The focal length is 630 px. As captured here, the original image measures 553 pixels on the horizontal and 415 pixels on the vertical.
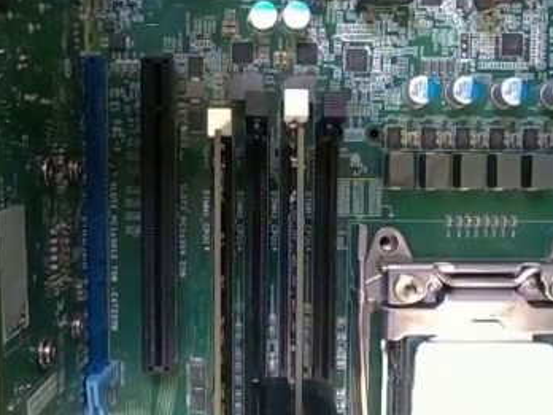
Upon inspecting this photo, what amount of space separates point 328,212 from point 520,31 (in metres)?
0.078

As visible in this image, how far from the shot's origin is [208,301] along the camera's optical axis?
18.6 cm

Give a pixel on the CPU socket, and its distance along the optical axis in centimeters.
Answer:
(485, 360), 18.6 centimeters

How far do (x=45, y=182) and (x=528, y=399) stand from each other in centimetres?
14.9

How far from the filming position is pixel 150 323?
0.184m

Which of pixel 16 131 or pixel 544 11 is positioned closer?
pixel 16 131

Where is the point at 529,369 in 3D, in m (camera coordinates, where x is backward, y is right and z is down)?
(-0.187, 0.074, 0.048)

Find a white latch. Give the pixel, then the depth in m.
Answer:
(296,104), 0.165 m

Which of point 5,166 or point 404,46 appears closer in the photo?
point 5,166

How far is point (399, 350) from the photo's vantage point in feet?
0.607

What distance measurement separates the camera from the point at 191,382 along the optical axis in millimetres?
188

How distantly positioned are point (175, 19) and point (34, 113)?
0.209 ft

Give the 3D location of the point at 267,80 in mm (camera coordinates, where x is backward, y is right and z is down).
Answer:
(-183, -3, -37)

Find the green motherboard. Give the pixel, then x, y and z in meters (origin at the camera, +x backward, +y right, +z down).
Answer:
(59, 183), at (-0.150, -0.053, -0.006)

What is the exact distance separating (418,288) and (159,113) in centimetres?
9.1

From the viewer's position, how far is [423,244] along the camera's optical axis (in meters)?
0.188

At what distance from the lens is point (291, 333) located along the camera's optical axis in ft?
0.607

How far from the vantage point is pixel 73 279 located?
0.533ft

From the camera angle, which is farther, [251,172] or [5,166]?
[251,172]

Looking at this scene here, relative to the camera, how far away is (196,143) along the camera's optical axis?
7.20 inches
